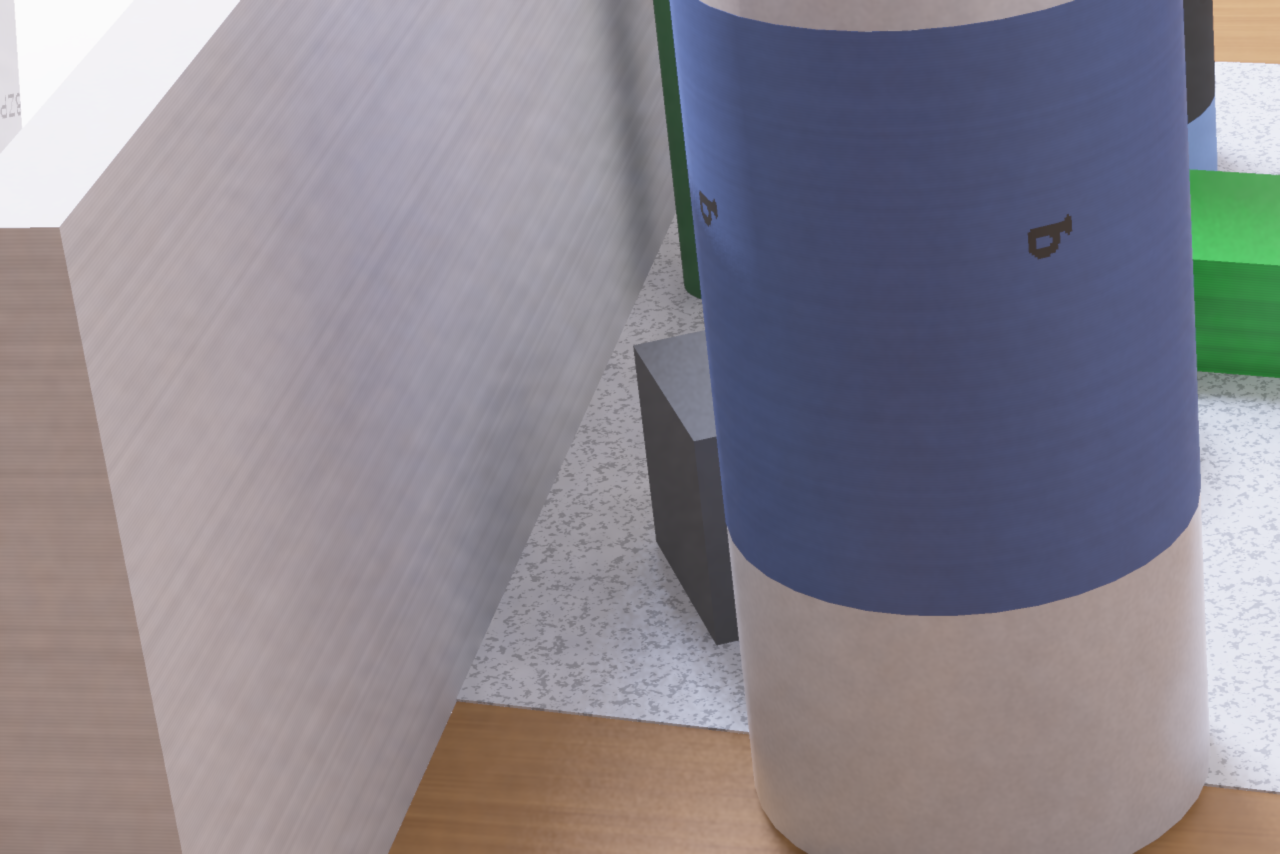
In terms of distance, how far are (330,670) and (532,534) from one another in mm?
99

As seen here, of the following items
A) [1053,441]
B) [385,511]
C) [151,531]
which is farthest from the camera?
[385,511]

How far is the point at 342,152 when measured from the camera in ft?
1.478

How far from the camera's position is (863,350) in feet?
1.363

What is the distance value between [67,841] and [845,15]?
125 mm

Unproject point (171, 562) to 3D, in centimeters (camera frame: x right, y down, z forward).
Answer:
(-5.1, 1.5, 39.1)

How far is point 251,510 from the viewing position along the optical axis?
1.367 ft

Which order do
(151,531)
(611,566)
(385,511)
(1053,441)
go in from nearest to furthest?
(151,531) < (1053,441) < (385,511) < (611,566)

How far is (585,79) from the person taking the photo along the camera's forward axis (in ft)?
1.887

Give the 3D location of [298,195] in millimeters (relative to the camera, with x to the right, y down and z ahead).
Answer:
(-41, -28, 433)

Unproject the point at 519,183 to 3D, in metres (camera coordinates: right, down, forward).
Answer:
(-0.018, -0.036, 0.535)

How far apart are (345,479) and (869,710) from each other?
0.236 ft

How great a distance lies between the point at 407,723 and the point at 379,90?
0.276 feet

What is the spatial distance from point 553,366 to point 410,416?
78mm

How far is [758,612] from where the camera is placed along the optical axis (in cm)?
44.8

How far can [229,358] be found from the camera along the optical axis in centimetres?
40.9

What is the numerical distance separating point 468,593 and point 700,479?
0.127 ft

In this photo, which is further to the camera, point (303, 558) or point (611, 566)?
point (611, 566)

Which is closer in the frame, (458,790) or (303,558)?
(303,558)

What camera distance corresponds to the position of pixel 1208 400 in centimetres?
55.7

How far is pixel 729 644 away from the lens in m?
0.507

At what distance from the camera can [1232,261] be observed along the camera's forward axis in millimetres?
554
